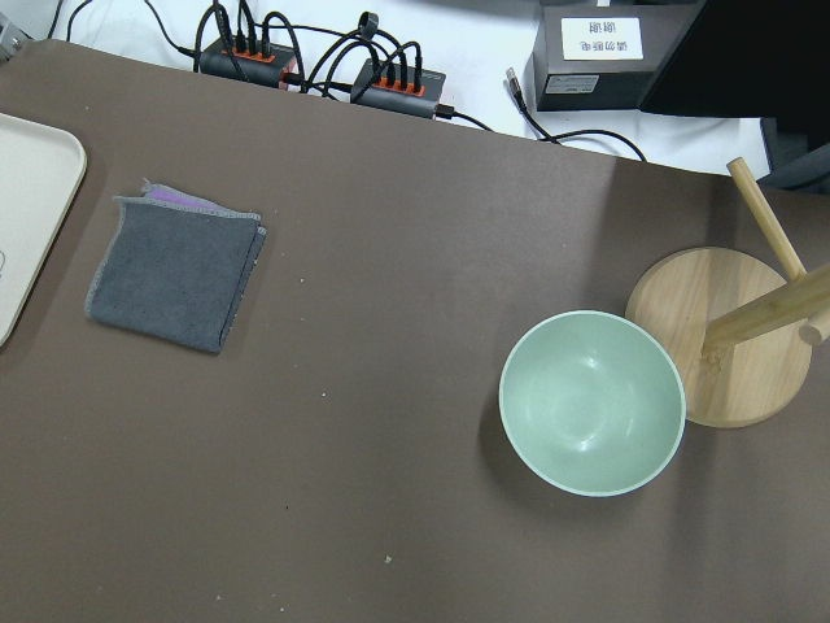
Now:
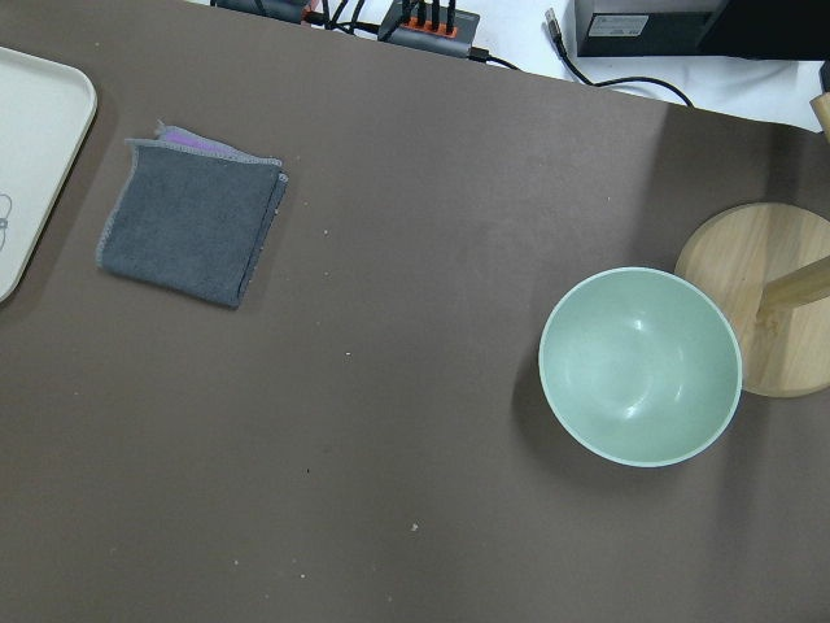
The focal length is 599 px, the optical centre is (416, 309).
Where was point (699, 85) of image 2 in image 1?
[650, 135]
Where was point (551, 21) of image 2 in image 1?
[512, 79]
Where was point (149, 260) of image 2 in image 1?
[136, 310]
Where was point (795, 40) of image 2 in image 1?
[727, 100]
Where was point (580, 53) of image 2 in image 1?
[539, 108]
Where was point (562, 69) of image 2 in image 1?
[522, 122]
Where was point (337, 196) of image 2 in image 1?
[313, 247]
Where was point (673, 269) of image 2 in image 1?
[624, 310]
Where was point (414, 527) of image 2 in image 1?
[387, 559]
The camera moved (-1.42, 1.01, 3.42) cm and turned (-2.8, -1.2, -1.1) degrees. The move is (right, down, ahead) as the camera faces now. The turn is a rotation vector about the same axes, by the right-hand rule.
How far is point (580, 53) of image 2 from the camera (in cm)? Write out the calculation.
Match in image 1: (539, 108)
Lens distortion: small
With the camera's turn undone = (539, 108) rotated by (2.8, 1.2, 1.1) degrees = (559, 76)
Disparity in y = 76 - 53 = 23 px
Pixels from centre = 76 - 309 = -233 px
Depth = (focal length * move down - pixels from centre * move ahead) / disparity = (599 * 1.01 - (-233) * 3.42) / 23 = (604.99 - (-796.86)) / 23 = 1401.85 / 23 = 60.9 cm
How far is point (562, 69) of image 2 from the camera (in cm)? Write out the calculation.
Match in image 1: (522, 122)
Lens distortion: small
With the camera's turn undone = (522, 122) rotated by (2.8, 1.2, 1.1) degrees = (541, 91)
Disparity in y = 91 - 69 = 22 px
Pixels from centre = 91 - 309 = -218 px
Depth = (focal length * move down - pixels from centre * move ahead) / disparity = (599 * 1.01 - (-218) * 3.42) / 22 = (604.99 - (-745.56)) / 22 = 1350.55 / 22 = 61.4 cm
